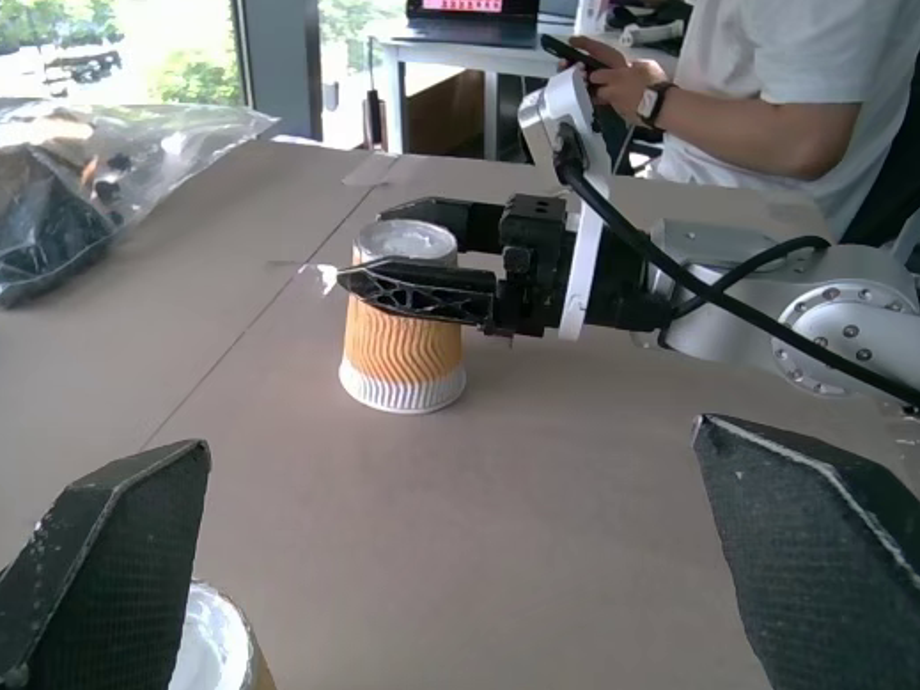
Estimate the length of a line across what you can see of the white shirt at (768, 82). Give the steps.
Real size ≈ 29.7 cm
Edge pixels: (679, 58), (901, 118)
Size in the image = √((901 - 679)² + (118 - 58)²) = 230 px
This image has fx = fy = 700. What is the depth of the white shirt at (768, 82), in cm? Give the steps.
Depth = focal length × real size / size in the image = 700 × 29.7 / 230 = 90.4 cm
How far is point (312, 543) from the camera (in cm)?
30.9
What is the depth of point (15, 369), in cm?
42.0
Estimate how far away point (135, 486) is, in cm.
7.7
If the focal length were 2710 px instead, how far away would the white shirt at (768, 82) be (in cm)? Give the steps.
Depth = focal length × real size / size in the image = 2710 × 29.7 / 230 = 349.9 cm
